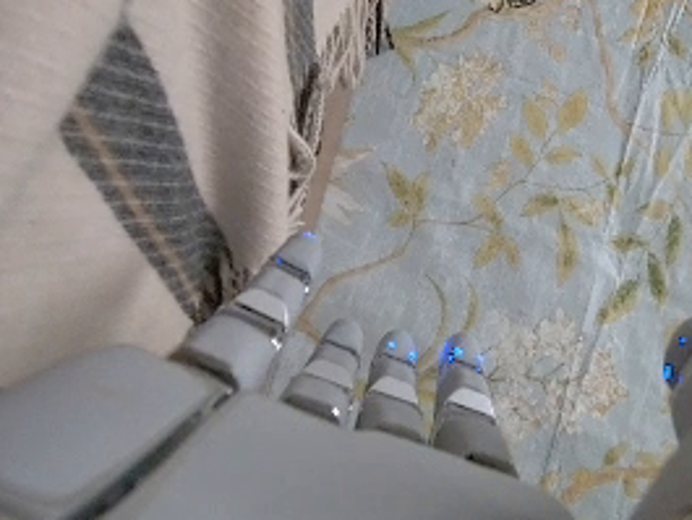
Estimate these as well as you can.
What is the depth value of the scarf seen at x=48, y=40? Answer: approx. 4.3 inches
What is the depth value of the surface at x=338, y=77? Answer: approx. 17.7 inches
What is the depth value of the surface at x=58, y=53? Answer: approx. 4.4 inches
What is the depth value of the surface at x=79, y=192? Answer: approx. 7.0 inches
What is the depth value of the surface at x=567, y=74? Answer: approx. 19.9 inches
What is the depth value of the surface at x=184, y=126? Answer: approx. 8.7 inches
